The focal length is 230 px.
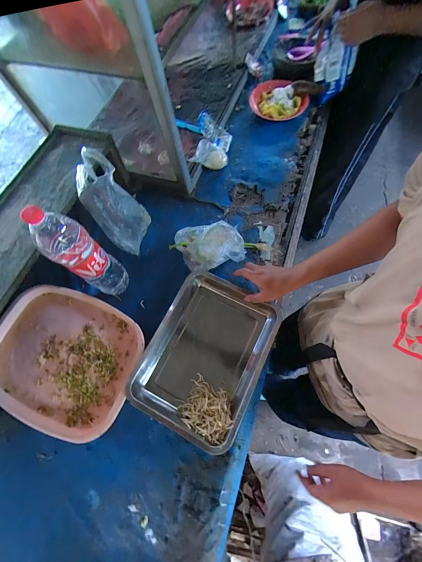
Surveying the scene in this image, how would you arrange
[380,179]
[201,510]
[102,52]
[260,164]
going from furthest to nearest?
[380,179], [260,164], [102,52], [201,510]

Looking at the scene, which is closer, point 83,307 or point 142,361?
point 142,361

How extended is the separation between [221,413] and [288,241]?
492 mm

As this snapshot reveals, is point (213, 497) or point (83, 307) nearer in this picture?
point (213, 497)

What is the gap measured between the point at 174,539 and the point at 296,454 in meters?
0.905

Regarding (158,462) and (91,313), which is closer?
(158,462)

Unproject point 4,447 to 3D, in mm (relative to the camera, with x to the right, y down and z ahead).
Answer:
(-476, 386, 531)

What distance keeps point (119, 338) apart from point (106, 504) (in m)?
0.338

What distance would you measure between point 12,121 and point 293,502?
10.374ft

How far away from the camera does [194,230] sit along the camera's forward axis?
2.056 feet

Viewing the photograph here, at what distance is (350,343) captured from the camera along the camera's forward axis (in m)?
0.373

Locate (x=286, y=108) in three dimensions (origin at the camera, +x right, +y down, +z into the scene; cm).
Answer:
(27.9, -63.9, 85.1)

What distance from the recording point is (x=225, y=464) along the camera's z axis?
1.618 ft

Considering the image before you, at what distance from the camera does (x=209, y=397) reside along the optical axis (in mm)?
524

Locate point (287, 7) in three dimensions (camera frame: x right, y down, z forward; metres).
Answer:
(0.355, -1.273, 1.069)

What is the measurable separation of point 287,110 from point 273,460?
1.477 metres

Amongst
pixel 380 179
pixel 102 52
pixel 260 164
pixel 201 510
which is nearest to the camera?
pixel 201 510

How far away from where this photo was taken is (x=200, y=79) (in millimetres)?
863

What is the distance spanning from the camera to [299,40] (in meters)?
0.811

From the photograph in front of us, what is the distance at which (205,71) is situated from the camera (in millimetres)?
870

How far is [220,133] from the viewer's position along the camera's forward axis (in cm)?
80.1

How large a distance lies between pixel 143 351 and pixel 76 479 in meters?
0.299

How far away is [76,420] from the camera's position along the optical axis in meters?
0.524
